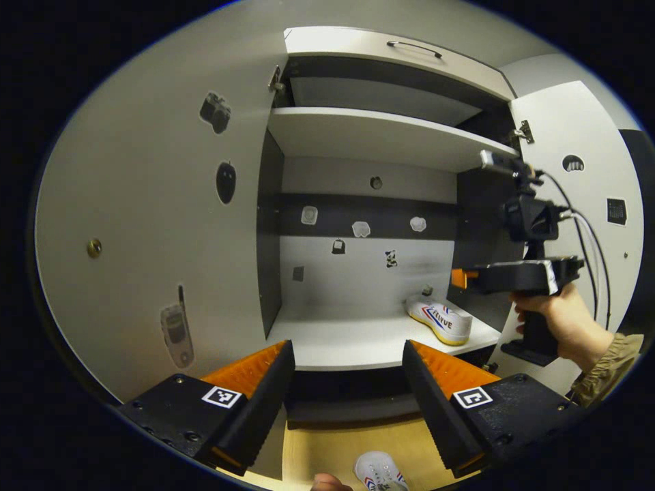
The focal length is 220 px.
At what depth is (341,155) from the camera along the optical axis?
0.496m

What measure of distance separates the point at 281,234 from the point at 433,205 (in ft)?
1.373

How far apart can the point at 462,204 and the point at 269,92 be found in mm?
526

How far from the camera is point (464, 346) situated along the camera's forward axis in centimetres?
31.1

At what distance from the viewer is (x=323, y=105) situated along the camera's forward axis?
0.463 meters

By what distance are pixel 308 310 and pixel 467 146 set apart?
1.838 ft

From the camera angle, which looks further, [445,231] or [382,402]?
[445,231]

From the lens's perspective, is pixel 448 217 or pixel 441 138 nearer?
pixel 441 138

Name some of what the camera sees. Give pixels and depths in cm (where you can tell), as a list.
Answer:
- drawer (391, 55)
- brass knob (95, 246)
- white shoe (439, 320): 36.8 cm

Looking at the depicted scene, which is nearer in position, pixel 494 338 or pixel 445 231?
pixel 494 338

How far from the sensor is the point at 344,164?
527 mm

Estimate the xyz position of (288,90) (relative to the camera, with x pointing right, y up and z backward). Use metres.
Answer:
(-0.099, 0.395, -0.368)

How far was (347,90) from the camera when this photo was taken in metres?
0.381

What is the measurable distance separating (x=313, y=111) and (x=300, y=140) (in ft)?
0.383

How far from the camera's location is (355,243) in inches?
22.31

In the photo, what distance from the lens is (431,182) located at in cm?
51.5

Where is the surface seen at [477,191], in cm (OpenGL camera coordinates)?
(35.8, 15.2, -41.9)

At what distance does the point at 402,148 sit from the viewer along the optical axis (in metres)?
0.382
